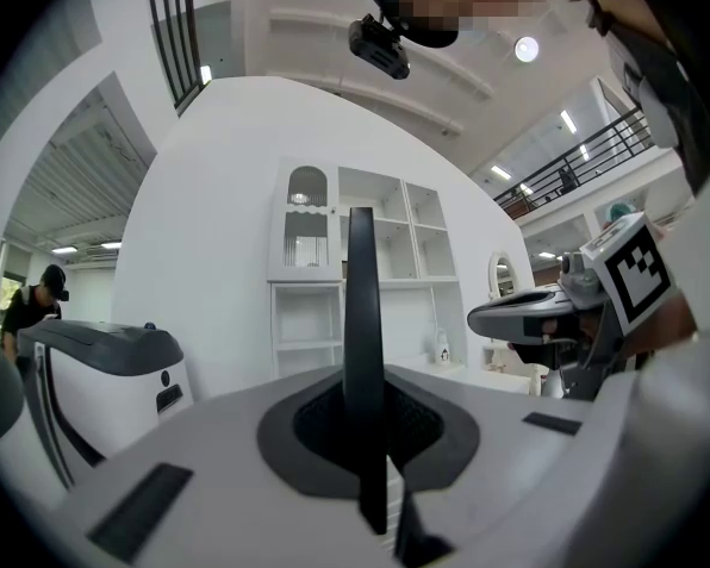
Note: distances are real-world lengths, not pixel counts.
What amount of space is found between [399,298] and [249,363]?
915 millimetres

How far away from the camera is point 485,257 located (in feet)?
4.82

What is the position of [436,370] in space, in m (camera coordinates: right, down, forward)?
(0.439, 0.476, 0.877)

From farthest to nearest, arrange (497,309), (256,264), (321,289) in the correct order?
(256,264) > (321,289) > (497,309)

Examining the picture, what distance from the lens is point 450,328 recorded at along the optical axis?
3.308 ft

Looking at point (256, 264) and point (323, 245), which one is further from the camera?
point (256, 264)

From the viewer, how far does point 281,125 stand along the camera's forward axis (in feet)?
3.65

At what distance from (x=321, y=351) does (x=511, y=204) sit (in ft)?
17.42

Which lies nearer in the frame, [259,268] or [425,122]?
[259,268]

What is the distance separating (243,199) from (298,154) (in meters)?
0.53

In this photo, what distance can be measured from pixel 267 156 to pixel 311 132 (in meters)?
0.45

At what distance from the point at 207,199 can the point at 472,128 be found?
5.63 meters

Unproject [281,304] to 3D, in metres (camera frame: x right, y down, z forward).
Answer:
(-0.372, 0.104, 0.878)

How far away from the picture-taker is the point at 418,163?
1470mm

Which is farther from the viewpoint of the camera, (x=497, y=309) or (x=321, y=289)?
(x=321, y=289)

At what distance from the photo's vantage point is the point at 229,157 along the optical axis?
0.94 metres

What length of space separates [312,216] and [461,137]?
5392mm

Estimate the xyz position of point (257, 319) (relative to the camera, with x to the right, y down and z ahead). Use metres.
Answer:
(-0.489, 0.183, 0.843)

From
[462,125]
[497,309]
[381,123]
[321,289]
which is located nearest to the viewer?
[497,309]

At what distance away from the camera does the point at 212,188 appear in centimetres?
87.8

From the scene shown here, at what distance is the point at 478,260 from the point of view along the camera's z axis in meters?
1.42

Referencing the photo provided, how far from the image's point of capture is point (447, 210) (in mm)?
1425

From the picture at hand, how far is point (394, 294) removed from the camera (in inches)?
43.17
